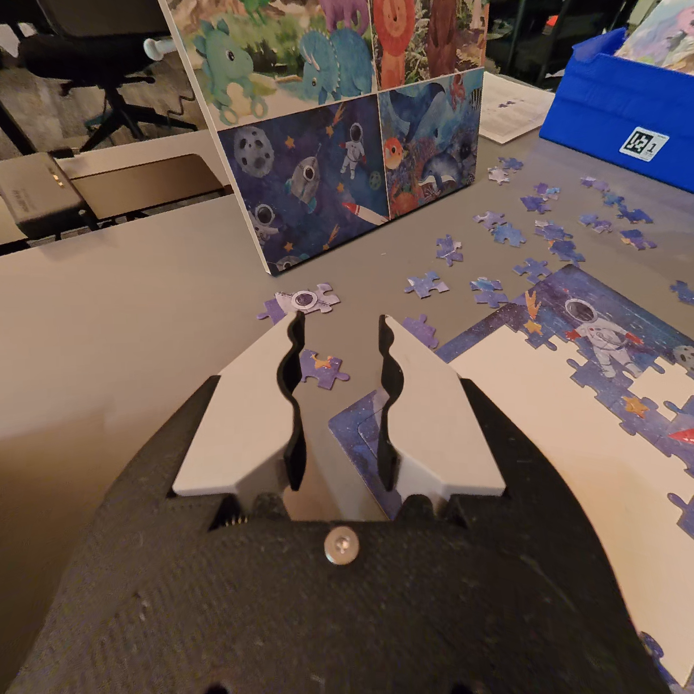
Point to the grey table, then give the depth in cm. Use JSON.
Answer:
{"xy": [112, 319], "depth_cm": 23.8}

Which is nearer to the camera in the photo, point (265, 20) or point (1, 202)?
point (265, 20)

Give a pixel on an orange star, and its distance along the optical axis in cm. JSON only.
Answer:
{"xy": [323, 368], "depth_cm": 22.1}

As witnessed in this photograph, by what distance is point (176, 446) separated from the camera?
71 mm

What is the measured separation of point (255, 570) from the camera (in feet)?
0.154

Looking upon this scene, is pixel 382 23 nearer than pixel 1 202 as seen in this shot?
Yes

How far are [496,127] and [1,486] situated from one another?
700 millimetres

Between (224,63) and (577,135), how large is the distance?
1.676 ft

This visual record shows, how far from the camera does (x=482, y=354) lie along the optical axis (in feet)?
0.775

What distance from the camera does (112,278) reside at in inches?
10.31

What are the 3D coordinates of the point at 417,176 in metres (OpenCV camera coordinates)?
(0.078, -0.188, 0.321)

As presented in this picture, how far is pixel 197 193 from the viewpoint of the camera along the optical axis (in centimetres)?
34.2

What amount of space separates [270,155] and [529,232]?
11.26 inches

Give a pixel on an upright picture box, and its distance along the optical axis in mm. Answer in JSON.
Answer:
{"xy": [311, 180], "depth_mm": 254}

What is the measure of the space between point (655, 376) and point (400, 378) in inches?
10.39

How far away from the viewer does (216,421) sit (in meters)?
0.078

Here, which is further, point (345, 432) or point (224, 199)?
point (224, 199)

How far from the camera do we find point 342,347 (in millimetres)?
234

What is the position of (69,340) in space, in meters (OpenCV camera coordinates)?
(-0.214, -0.005, 0.225)

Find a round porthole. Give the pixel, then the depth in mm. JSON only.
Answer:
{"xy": [306, 300], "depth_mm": 258}

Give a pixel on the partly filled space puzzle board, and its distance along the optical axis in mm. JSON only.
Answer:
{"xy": [563, 375], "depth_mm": 228}

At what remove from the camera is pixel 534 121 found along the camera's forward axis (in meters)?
0.496
